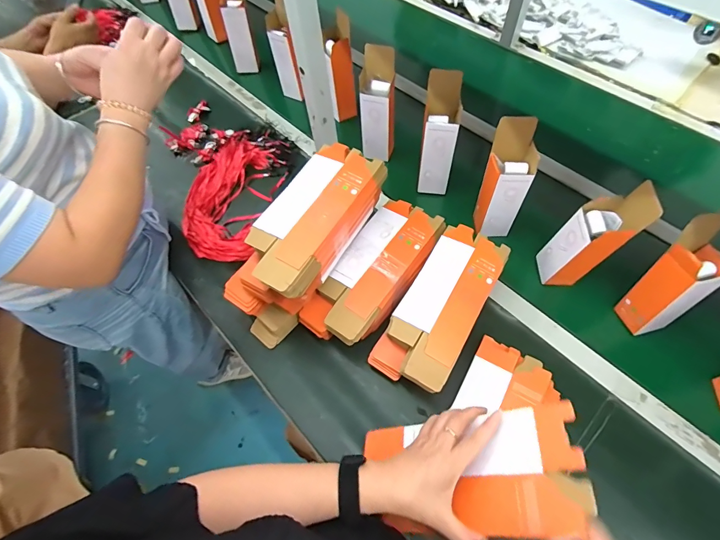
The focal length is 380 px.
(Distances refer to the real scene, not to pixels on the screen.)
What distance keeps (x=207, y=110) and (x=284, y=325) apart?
70.8 centimetres

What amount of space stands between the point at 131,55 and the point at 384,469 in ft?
1.94

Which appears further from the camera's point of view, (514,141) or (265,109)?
(265,109)

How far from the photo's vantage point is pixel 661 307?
1.904ft

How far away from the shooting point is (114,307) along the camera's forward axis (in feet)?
2.24

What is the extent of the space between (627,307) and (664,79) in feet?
2.43

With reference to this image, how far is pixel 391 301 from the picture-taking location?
25.58 inches

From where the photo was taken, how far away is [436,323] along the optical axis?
0.59m

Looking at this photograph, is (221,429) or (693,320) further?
(221,429)

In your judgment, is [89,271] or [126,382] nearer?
[89,271]

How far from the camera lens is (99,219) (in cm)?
47.4

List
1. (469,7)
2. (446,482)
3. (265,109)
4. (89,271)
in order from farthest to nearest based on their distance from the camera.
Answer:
(469,7)
(265,109)
(89,271)
(446,482)

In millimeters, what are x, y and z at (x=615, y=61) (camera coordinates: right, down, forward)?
(704, -575, 1017)

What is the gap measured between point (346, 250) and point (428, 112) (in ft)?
1.03

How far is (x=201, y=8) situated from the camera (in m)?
1.17

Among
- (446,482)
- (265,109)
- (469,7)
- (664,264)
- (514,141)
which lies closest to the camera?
(446,482)

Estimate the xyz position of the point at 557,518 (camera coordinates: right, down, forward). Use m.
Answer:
(0.178, 0.224, 0.342)

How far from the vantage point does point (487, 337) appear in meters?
0.64

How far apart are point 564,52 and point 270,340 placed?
1.12 meters

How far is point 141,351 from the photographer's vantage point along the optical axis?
0.83 m

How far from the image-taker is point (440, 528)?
37.9 cm

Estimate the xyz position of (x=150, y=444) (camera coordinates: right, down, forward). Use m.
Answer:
(-0.723, 0.603, 1.335)

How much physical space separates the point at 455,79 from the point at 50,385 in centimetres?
132.6
